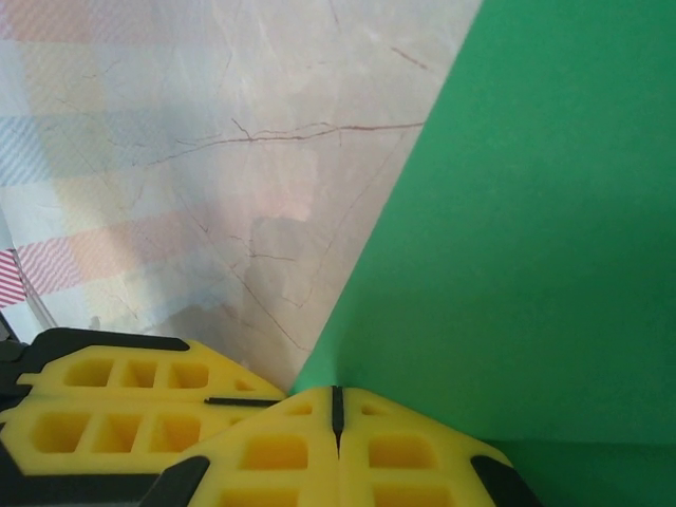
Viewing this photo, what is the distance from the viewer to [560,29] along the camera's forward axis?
0.045m

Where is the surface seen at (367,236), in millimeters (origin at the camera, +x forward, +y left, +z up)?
(76, -6, 3)

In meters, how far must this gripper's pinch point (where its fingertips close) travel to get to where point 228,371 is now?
0.038

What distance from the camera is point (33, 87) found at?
0.718ft

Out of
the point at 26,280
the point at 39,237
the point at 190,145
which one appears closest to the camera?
the point at 190,145

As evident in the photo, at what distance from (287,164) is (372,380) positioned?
1.89 inches

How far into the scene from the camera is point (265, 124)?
0.087m

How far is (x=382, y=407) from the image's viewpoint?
80 mm

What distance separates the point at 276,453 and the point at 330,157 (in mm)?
53

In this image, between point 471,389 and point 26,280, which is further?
point 26,280

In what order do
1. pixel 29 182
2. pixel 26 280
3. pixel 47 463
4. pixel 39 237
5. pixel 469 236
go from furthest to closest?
pixel 26 280
pixel 39 237
pixel 29 182
pixel 47 463
pixel 469 236

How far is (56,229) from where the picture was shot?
288mm

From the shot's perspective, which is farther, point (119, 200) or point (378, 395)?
point (119, 200)

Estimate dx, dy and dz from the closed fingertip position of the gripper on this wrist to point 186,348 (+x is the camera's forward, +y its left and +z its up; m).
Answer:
(0.027, 0.044, 0.008)

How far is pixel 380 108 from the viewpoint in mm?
65

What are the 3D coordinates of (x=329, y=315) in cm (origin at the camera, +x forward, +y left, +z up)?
(9.1, 0.1, -1.3)

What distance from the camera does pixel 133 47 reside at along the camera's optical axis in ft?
0.396

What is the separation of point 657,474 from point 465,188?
43 mm

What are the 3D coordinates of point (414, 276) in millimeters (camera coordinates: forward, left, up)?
(70, -14, -4)

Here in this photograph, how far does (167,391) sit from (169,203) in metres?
0.061

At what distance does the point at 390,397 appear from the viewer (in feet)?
0.271

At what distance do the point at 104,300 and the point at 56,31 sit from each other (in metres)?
0.145

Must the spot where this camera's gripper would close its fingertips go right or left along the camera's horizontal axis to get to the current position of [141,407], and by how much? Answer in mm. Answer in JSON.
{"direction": "left", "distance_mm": 47}

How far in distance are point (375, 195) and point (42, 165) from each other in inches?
10.69

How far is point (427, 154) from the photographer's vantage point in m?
0.062

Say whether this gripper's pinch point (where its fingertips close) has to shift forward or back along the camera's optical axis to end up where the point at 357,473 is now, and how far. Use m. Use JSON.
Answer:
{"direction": "back", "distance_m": 0.034}
